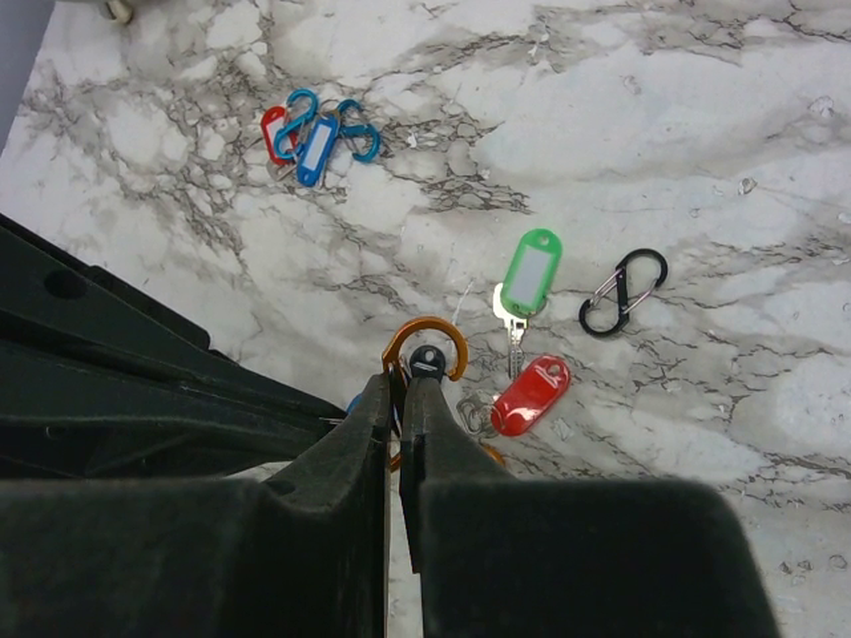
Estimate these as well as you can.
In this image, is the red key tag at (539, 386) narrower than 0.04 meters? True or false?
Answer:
True.
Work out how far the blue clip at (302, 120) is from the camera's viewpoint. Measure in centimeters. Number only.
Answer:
35
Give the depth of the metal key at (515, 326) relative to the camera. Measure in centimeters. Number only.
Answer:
28
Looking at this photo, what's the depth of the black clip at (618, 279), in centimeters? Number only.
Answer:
26
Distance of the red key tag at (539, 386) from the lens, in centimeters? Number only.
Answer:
27
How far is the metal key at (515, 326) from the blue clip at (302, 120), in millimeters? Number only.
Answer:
206
